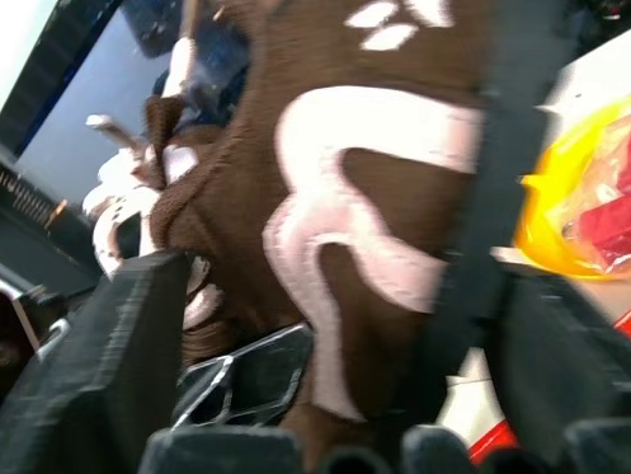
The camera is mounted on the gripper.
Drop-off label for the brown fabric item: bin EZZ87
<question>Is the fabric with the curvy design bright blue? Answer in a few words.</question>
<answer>No, it's brown.</answer>
<question>Where along the depth axis is the white curvy logo near [337, 231], counting from the camera?</question>
<answer>9.8 centimetres or so.</answer>
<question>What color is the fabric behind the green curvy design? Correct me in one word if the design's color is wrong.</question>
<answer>Pink</answer>
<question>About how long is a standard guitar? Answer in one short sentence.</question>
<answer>A standard guitar is about one meter long.</answer>
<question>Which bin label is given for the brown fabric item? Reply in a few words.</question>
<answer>Bin EZZ87</answer>
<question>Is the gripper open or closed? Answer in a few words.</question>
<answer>It's open.</answer>
